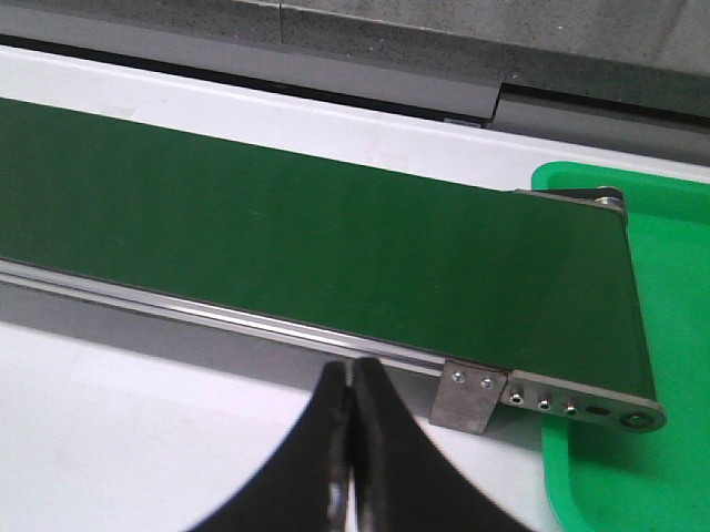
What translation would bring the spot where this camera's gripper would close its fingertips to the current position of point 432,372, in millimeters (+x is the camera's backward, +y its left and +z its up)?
(-186, -42, -34)

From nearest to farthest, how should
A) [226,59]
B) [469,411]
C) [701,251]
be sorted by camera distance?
[469,411] → [701,251] → [226,59]

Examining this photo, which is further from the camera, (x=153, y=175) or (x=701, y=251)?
(x=701, y=251)

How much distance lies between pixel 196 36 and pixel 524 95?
33.3 centimetres

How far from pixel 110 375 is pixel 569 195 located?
0.34 m

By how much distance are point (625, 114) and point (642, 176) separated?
89 mm

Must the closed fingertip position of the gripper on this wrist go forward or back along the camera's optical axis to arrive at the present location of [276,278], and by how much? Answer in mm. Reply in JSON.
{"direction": "forward", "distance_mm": 207}

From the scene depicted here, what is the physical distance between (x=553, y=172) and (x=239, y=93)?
325 millimetres

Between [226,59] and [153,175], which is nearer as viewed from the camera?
[153,175]

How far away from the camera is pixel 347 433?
87 millimetres

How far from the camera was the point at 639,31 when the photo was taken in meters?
0.52

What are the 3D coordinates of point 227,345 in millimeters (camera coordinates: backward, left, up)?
(-370, 83, -62)

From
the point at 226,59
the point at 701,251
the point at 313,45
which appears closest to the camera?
the point at 701,251

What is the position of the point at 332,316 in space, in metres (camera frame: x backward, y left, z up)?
(-0.307, 0.011, -0.036)

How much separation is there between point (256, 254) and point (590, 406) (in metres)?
0.20

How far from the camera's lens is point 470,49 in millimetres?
502

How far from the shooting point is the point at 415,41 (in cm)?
50.9

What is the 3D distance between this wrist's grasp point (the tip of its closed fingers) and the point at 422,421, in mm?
240

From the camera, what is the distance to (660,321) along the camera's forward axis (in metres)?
0.40

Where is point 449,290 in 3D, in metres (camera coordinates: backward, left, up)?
(-0.325, -0.059, -0.023)

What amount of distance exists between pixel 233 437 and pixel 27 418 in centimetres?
12.2

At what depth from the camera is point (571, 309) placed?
32.0 cm

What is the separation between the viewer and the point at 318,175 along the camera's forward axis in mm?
390

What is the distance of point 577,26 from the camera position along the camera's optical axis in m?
0.52

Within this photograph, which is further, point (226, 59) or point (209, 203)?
point (226, 59)

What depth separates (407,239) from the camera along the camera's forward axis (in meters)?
0.35

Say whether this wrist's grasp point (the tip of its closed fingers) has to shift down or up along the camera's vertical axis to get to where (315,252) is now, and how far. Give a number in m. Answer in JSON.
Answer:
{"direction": "up", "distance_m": 0.033}
